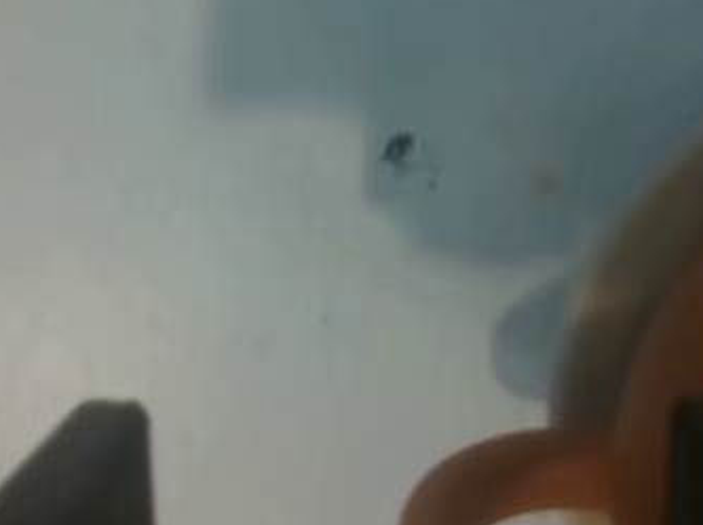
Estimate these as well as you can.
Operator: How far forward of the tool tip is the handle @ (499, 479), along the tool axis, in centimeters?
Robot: 4.5 centimeters or so.
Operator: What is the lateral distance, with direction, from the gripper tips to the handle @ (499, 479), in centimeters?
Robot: I'd say 1.7 centimeters to the right.
